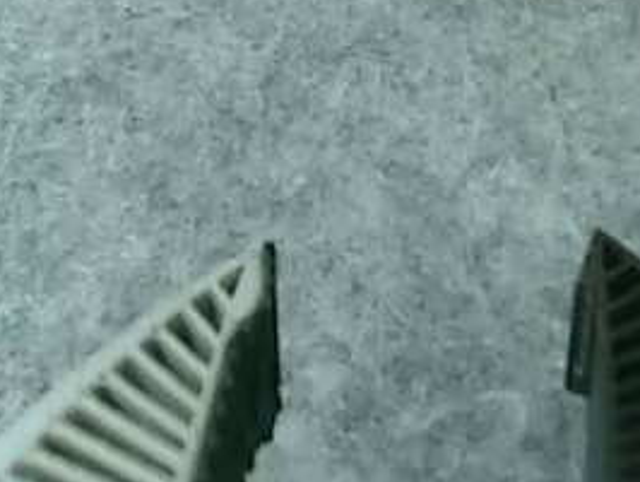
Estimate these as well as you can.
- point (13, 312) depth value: 192 mm.
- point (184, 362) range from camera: 112 mm.
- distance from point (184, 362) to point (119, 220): 87 mm.
